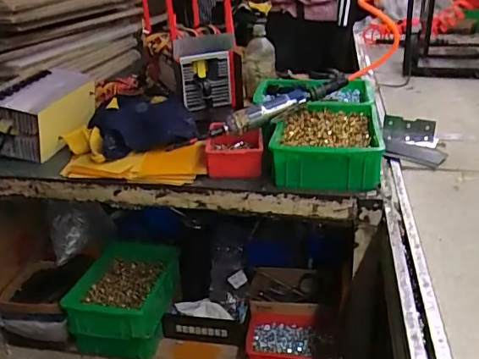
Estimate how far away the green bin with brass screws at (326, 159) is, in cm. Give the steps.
Edges: (268, 147), (384, 147)
True span across the view ≈ 20.7 cm
Span in the image = 384 - 268 = 116 px
Focal length ≈ 470 px
Depth = focal length · true span / span in the image = 470 · 20.7 / 116 = 83.9 cm
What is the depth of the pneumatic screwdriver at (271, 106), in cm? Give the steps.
Edges: (209, 134), (348, 79)
True span across the view ≈ 26.6 cm
Span in the image = √((348 - 209)² + (134 - 79)²) = 149 px
Depth = focal length · true span / span in the image = 470 · 26.6 / 149 = 83.9 cm
